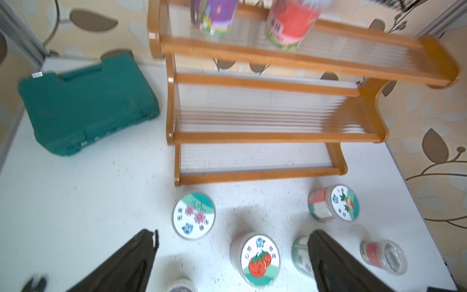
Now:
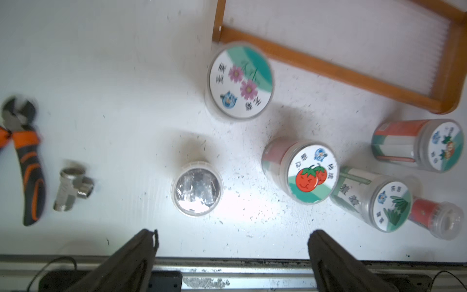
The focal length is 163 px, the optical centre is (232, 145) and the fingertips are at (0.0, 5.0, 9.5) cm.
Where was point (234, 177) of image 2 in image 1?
[211, 282]
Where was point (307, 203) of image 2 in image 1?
[263, 286]
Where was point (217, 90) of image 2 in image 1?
[179, 225]
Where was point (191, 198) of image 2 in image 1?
out of view
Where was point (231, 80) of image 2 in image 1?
[187, 215]
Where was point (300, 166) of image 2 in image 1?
[249, 257]
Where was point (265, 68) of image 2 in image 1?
[207, 199]
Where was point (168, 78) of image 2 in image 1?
[149, 219]
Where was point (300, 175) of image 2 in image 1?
[251, 264]
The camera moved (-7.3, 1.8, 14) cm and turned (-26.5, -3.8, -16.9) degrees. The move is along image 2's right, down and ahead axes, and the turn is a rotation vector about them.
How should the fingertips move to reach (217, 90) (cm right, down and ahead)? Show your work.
In image 1: (179, 225)
Lens distortion: small, but non-square pixels can throw off triangulation
Depth ≈ 18.4 cm
Right of the camera ≈ -1.7 cm
Down from the camera ≈ -5.8 cm
Offset = (right, down, depth) − fingertips = (-1.7, -5.8, 18.4) − (0.0, 5.0, 9.5) = (-1.7, -10.8, 8.9) cm
Between the fingers? no
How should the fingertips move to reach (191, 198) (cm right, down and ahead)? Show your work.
In image 1: out of view, so can't triangulate
Depth ≈ 22.0 cm
Right of the camera ≈ -5.6 cm
Down from the camera ≈ 6.7 cm
Offset = (right, down, depth) − fingertips = (-5.6, 6.7, 22.0) − (0.0, 5.0, 9.5) = (-5.6, 1.7, 12.5) cm
Between the fingers? no
